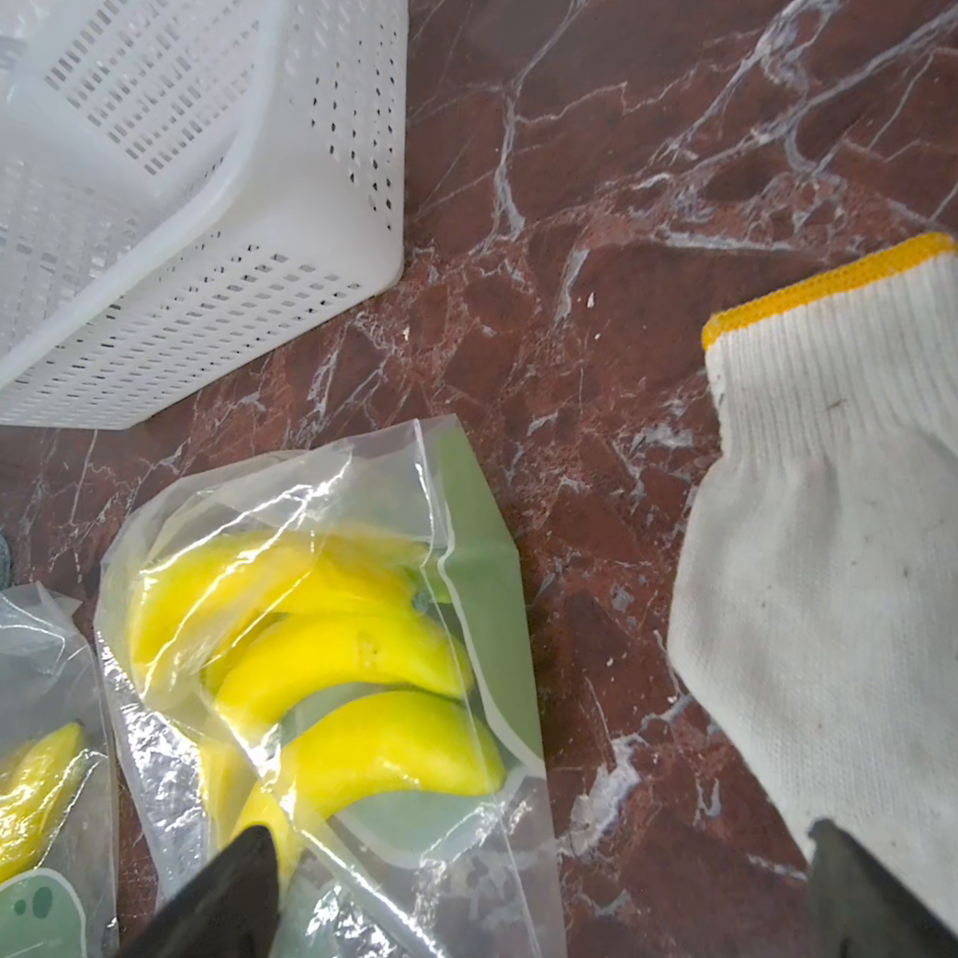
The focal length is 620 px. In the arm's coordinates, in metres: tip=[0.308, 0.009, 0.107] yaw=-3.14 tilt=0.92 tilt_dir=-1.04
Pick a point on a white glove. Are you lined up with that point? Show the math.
White glove: at (910, 649)
Going straight down, the gripper lands at: (740, 784)
Offset right in the image ≈ 0.048 m
Offset up in the image ≈ 0.033 m
Image right, in the arm's axes = (cos(yaw), sin(yaw)) = (cos(-3.14), sin(-3.14)) = (-1.000, -0.002)
Image up, in the arm's axes = (-sin(yaw), cos(yaw)) = (0.002, -1.000)
Move = offset right × image right + offset up × image up = 0.048 × (-1.000, -0.002) + 0.033 × (0.002, -1.000) = (-0.048, -0.033) m
New position = tip + move = (0.308, 0.009) + (-0.048, -0.033) = (0.260, -0.024) m
Distance to move = √((-0.048)² + (-0.033)²) = 0.058 m
Lined up (within 0.02 m)? 0.058 ≥ 0.02, so no
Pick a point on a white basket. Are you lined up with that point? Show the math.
White basket: at (182, 217)
Going straight down, the gripper lands at: (740, 784)
Offset right in the image ≈ -0.145 m
Offset up in the image ≈ 0.168 m
Image right, in the arm's axes = (cos(yaw), sin(yaw)) = (cos(-3.14), sin(-3.14)) = (-1.000, -0.002)
Image up, in the arm's axes = (-sin(yaw), cos(yaw)) = (0.002, -1.000)
Move = offset right × image right + offset up × image up = -0.145 × (-1.000, -0.002) + 0.168 × (0.002, -1.000) = (0.145, -0.168) m
New position = tip + move = (0.308, 0.009) + (0.145, -0.168) = (0.453, -0.159) m
Distance to move = √(0.145² + (-0.168)²) = 0.222 m
Lined up (within 0.02 m)? 0.222 ≥ 0.02, so no
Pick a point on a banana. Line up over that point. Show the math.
Banana: at (310, 653)
Going straight down, the gripper lands at: (740, 784)
Offset right in the image ≈ -0.146 m
Offset up in the image ≈ 0.035 m
Image right, in the arm's axes = (cos(yaw), sin(yaw)) = (cos(-3.14), sin(-3.14)) = (-1.000, -0.002)
Image up, in the arm's axes = (-sin(yaw), cos(yaw)) = (0.002, -1.000)
Move = offset right × image right + offset up × image up = -0.146 × (-1.000, -0.002) + 0.035 × (0.002, -1.000) = (0.146, -0.035) m
New position = tip + move = (0.308, 0.009) + (0.146, -0.035) = (0.454, -0.026) m
Distance to move = √(0.146² + (-0.035)²) = 0.150 m
Lined up to begin with (within 0.02 m)? 0.150 ≥ 0.02, so no
